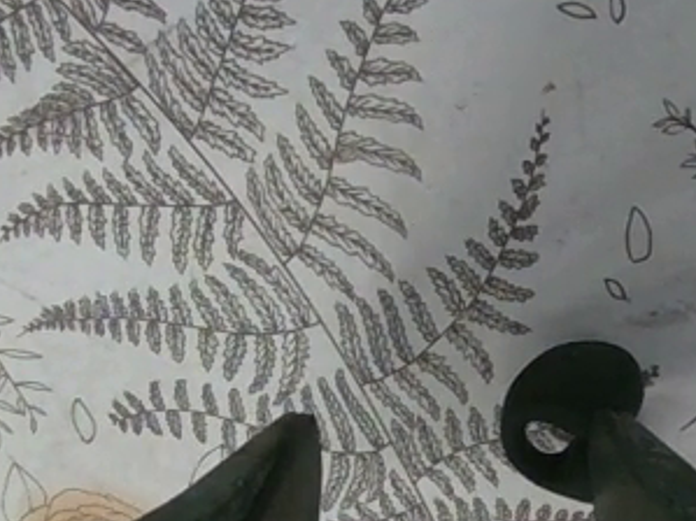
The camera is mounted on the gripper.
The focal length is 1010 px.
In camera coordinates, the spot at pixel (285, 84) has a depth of 0.156m.
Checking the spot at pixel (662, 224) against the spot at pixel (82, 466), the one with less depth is the spot at pixel (662, 224).
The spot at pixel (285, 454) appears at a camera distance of 0.122m.
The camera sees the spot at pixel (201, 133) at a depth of 0.163m.
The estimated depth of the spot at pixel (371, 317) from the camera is 0.166m.
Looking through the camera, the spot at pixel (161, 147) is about 0.166m away.
